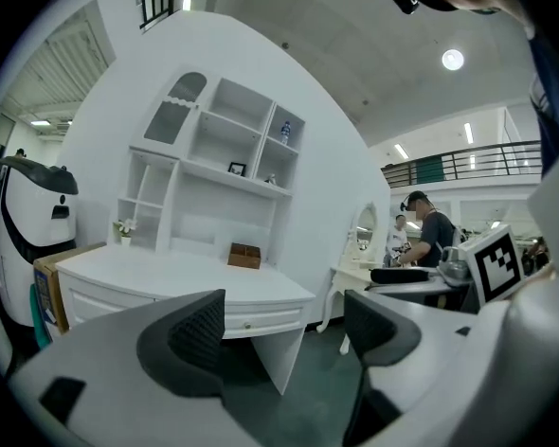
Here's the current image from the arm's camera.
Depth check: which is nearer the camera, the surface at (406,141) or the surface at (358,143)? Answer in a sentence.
The closer one is the surface at (358,143).

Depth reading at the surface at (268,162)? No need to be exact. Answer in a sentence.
The camera is 1.1 m from the surface at (268,162).

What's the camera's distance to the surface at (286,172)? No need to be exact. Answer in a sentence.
It's about 1.1 m away.

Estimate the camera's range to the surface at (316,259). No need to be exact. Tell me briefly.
Around 1.3 m.

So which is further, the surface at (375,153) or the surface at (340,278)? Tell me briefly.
The surface at (375,153).

